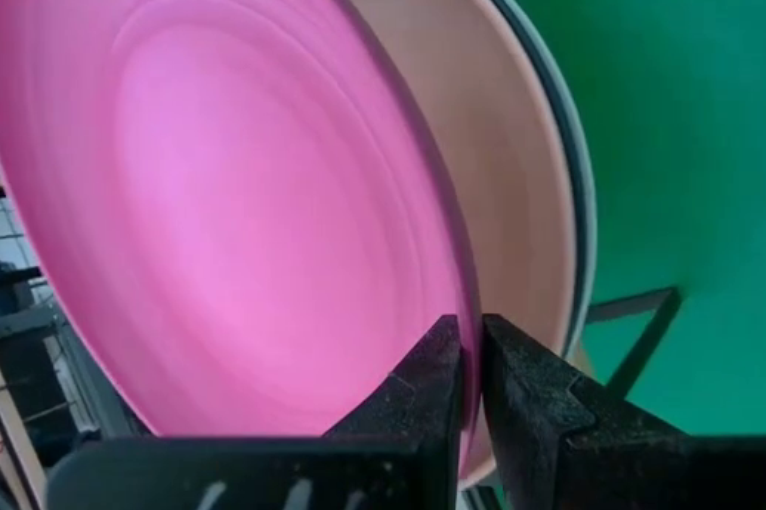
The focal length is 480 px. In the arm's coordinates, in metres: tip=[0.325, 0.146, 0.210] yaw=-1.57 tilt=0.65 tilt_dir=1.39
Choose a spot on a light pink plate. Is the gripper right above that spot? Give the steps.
Light pink plate: at (222, 172)
Spot straight below the gripper: (678, 214)
Error right in the picture: about -0.104 m
Error up in the picture: about 0.033 m
Picture right, in the arm's axes = (cos(yaw), sin(yaw)) = (cos(-1.57), sin(-1.57)) = (0.001, -1.000)
Picture up, in the arm's axes = (-sin(yaw), cos(yaw)) = (1.000, 0.001)
Move = error right * picture right + error up * picture up = -0.104 * (0.001, -1.000) + 0.033 * (1.000, 0.001) = (0.033, 0.104) m
Target = tip + move = (0.325, 0.146) + (0.033, 0.104) = (0.358, 0.250) m
Distance to move = sqrt(0.033^2 + 0.104^2) = 0.109 m
Lined up (within 0.02 m)? 0.109 >= 0.02, so no
